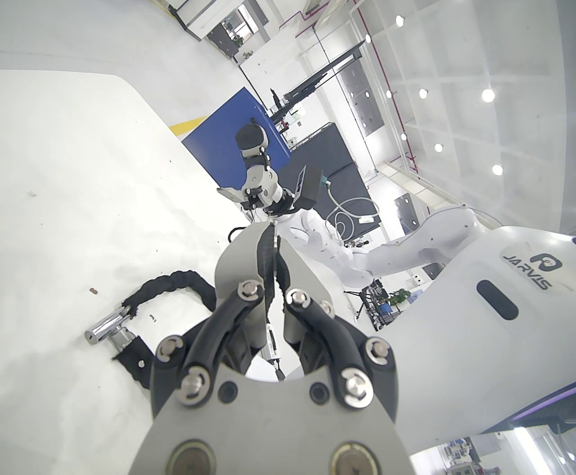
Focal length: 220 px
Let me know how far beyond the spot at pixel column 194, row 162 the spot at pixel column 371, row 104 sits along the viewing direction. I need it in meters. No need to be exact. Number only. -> 5.3
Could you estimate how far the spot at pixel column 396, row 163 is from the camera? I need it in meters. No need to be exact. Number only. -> 6.8
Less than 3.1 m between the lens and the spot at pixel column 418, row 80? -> Nope
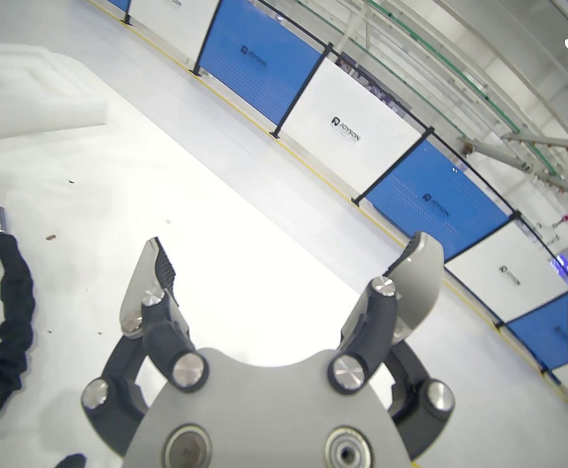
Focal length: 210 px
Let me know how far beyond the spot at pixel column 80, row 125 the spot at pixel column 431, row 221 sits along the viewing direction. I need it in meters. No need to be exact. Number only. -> 2.3
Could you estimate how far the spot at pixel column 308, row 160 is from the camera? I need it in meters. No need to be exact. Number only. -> 2.8
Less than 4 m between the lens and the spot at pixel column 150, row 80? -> Yep
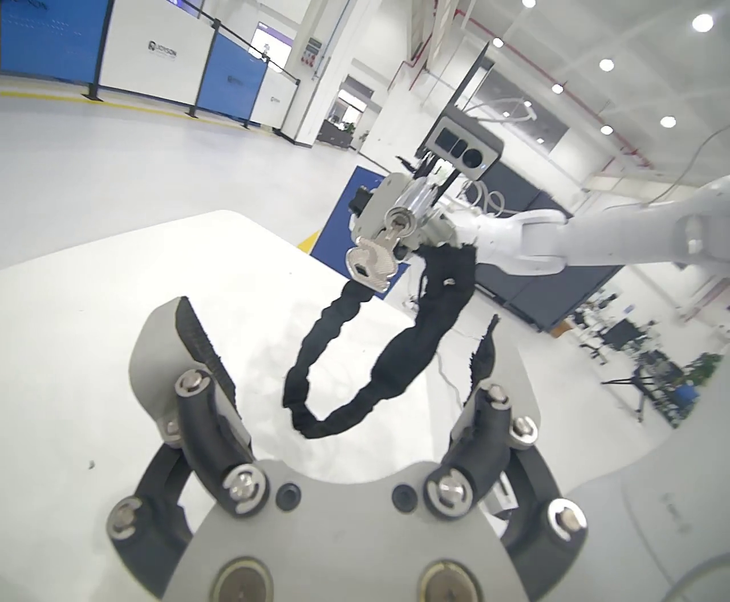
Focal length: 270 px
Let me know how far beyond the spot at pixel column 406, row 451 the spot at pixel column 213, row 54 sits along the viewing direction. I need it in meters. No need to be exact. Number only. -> 2.8
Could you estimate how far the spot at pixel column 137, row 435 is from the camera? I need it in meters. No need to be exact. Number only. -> 0.2
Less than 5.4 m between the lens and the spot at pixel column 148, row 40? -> Yep
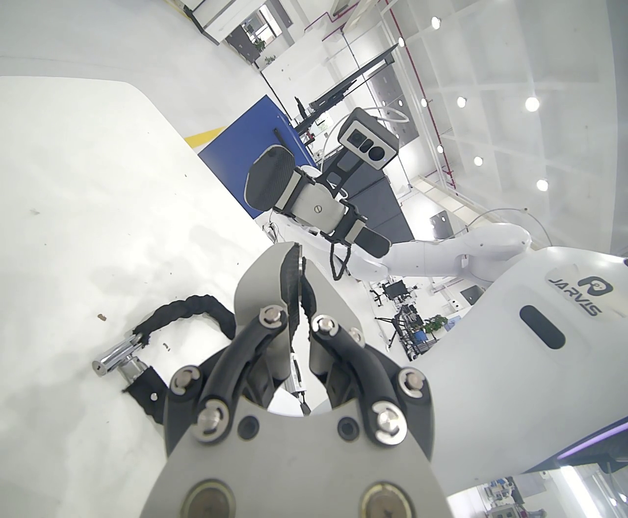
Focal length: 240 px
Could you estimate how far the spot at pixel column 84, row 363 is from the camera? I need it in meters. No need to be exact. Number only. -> 0.2
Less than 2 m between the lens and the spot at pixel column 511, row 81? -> Nope
